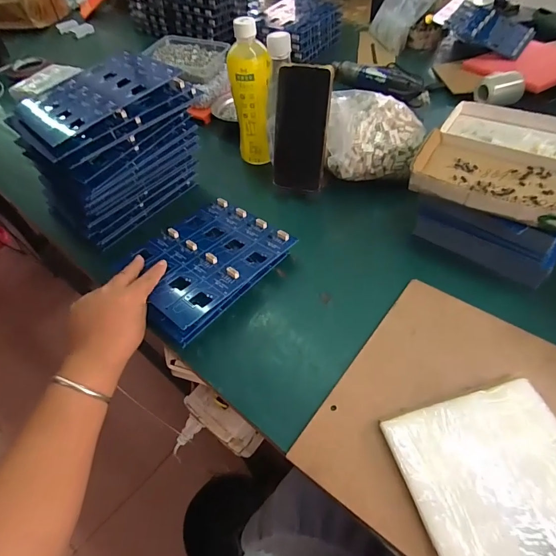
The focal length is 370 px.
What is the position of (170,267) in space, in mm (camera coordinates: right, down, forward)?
(-138, -13, 476)

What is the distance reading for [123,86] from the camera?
498 millimetres

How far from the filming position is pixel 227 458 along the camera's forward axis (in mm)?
1073

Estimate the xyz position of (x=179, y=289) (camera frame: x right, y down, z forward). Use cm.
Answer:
(-11.9, 1.4, 44.9)

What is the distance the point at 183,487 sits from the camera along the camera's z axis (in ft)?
3.392

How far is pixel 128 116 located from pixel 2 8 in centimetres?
101.6

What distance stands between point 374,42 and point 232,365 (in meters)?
0.874

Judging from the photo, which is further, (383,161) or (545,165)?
(383,161)

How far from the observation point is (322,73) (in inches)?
19.79

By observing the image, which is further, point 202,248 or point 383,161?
point 383,161

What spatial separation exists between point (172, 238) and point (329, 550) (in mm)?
425

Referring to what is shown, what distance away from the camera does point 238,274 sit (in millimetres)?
453

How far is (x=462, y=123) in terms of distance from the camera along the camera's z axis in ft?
1.821

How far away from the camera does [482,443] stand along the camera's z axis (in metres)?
0.330

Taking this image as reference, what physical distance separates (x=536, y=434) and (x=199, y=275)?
0.383 m

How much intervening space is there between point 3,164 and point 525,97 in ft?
3.745

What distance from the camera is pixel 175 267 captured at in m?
0.475

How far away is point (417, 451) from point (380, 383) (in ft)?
0.245

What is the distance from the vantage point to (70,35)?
1.127 meters

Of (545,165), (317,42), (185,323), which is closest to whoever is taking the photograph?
(185,323)

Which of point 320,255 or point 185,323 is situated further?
point 320,255

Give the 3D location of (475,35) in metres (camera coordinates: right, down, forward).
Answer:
(0.409, -0.500, 0.783)

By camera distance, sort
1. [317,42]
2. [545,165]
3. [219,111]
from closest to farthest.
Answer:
[545,165]
[219,111]
[317,42]
